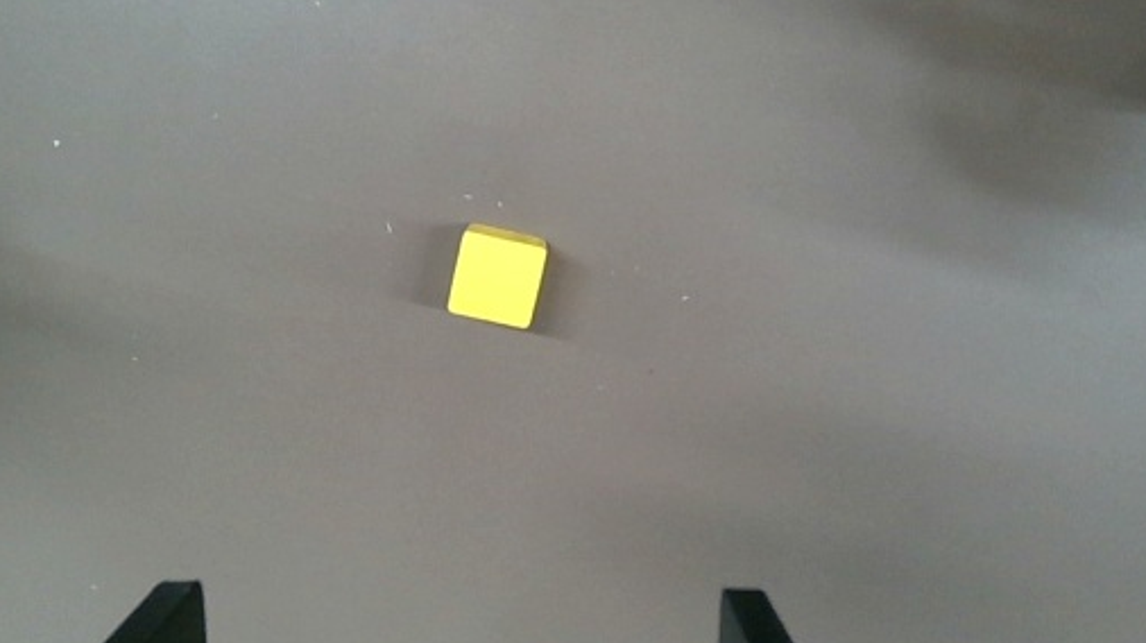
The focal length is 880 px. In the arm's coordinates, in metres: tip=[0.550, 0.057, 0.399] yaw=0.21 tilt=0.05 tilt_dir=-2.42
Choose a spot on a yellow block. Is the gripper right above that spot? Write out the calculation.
Yellow block: at (501, 263)
Where the gripper would land: (532, 307)
Error right in the picture ≈ -0.018 m
Error up in the picture ≈ 0.025 m
Picture right, in the arm's axes = (cos(yaw), sin(yaw)) = (cos(0.21), sin(0.21)) = (0.978, 0.208)
Picture up, in the arm's axes = (-sin(yaw), cos(yaw)) = (-0.208, 0.978)
Move = error right × picture right + error up × picture up = -0.018 × (0.978, 0.208) + 0.025 × (-0.208, 0.978) = (-0.023, 0.021) m
New position = tip + move = (0.550, 0.057) + (-0.023, 0.021) = (0.527, 0.078) m
Distance to move = √((-0.023)² + 0.021²) = 0.031 m
Lined up (within 0.02 m)? 0.031 ≥ 0.02, so no
